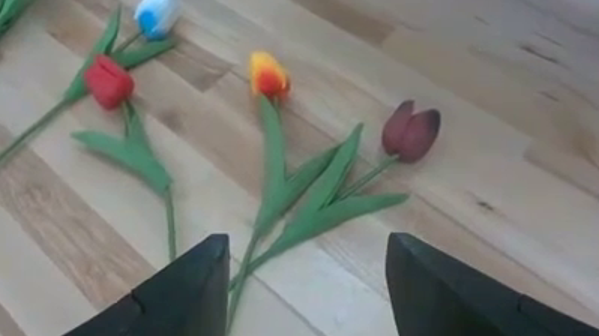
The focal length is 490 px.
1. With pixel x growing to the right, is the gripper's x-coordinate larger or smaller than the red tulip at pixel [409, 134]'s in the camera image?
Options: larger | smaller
smaller
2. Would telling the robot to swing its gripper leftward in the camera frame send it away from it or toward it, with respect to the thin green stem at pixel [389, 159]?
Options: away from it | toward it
away from it
